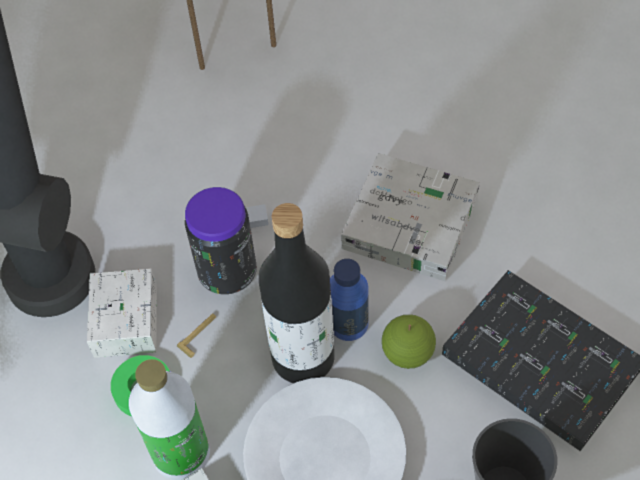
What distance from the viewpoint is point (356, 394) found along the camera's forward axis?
49.88 inches

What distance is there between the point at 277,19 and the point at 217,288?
1.554 feet

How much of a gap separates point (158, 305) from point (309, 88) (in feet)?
1.289

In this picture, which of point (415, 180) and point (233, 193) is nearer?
point (233, 193)

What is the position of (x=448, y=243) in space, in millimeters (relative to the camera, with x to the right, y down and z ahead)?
(159, 4, 1353)

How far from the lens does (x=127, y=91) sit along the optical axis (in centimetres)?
155.4

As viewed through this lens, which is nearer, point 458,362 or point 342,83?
point 458,362

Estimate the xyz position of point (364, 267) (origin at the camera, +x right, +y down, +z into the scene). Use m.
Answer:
(0.056, 0.035, 1.381)

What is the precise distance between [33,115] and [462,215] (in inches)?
24.38

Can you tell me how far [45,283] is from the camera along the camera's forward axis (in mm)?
1333

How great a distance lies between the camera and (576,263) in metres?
1.372

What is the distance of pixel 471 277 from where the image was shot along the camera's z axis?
4.484ft

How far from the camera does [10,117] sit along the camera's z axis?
1130mm

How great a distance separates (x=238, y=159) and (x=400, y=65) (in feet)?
0.906

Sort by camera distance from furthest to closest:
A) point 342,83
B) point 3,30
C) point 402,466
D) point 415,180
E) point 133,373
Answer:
point 342,83 → point 415,180 → point 133,373 → point 402,466 → point 3,30

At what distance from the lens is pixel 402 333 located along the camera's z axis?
4.143 feet

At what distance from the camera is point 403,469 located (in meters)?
1.211
